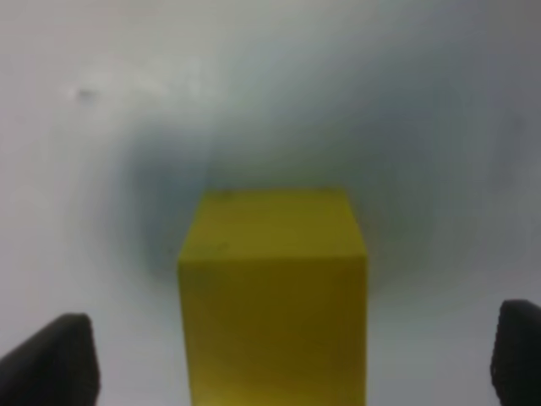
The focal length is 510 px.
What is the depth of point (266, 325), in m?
0.100
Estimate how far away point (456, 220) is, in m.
0.130
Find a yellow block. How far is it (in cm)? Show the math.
Location: (273, 261)
Endpoints: (181, 297), (366, 297)
Apparent size = 366 − 181 = 185 px
True size ≈ 3.5 cm
Depth = focal length × true size / apparent size = 510 × 3.5 / 185 = 9.6 cm
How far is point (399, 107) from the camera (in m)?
0.121
